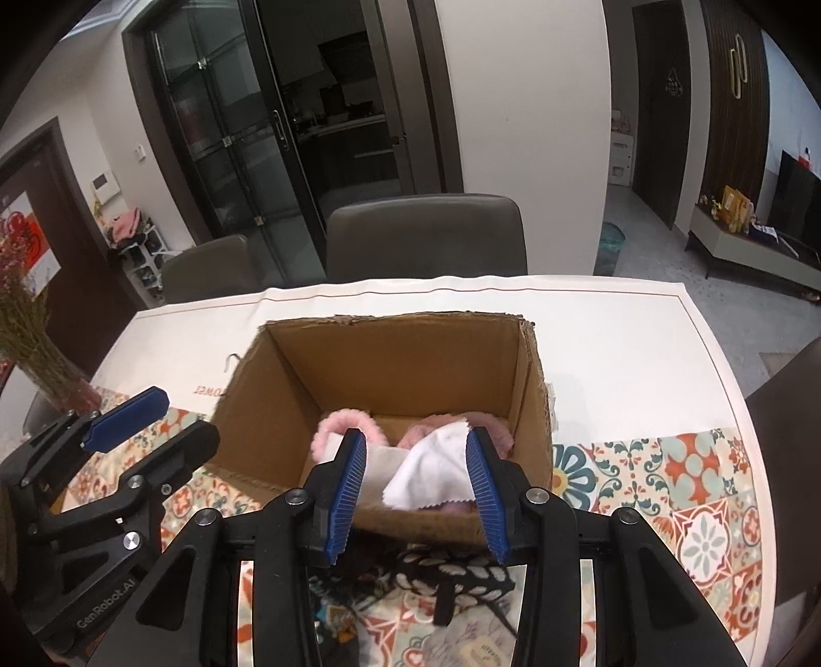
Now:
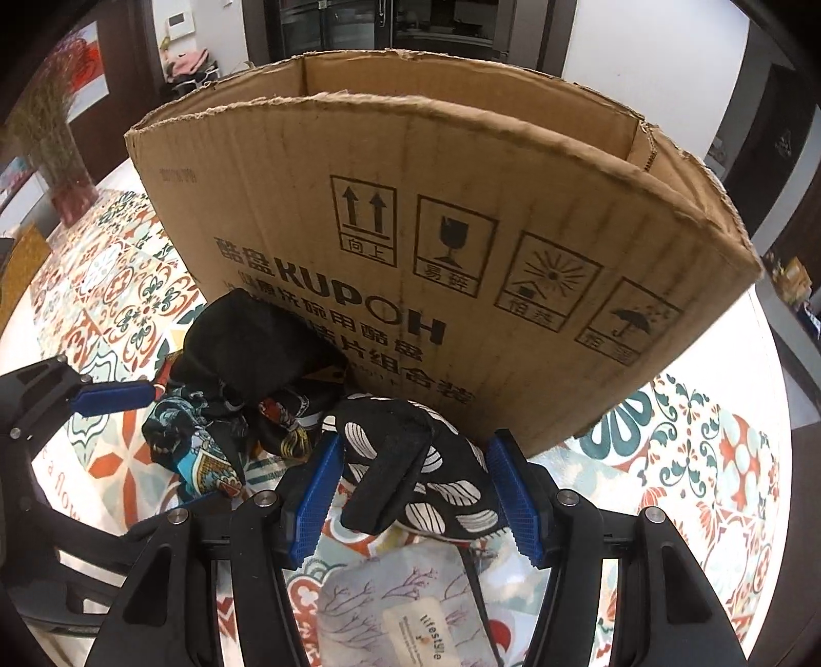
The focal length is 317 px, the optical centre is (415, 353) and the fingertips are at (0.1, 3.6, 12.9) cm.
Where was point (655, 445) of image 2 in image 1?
[603, 500]
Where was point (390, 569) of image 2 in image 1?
[455, 628]
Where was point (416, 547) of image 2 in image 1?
[465, 612]
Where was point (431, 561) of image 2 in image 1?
[475, 617]
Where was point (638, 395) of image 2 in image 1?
[581, 473]
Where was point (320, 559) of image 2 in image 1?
[416, 636]
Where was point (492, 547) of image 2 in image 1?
[507, 599]
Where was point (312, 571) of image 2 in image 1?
[413, 644]
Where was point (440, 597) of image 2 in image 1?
[487, 633]
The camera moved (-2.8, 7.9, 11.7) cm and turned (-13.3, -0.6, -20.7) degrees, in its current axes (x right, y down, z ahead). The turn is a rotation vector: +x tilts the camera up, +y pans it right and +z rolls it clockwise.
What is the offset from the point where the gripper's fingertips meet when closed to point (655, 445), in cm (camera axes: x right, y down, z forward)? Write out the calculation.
Match in image 1: (603, 500)
Lens distortion: too large to triangulate
Depth by eye ≈ 16.6 cm
Right of the camera ≈ 16.6 cm
Down from the camera ≈ 6.4 cm
Offset = (right, down, depth) - fingertips = (16.6, 6.4, 16.6) - (0.1, 3.6, 12.9) = (16.5, 2.8, 3.7) cm
Between the fingers? no
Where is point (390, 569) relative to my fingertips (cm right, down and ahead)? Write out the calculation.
Match in image 1: (455, 628)
Lens distortion: too large to triangulate
Depth by eye ≈ 12.2 cm
Right of the camera ≈ -1.2 cm
Down from the camera ≈ 10.0 cm
Offset = (right, down, depth) - fingertips = (-1.2, 10.0, 12.2) - (0.1, 3.6, 12.9) = (-1.3, 6.4, -0.7) cm
Between the fingers? no
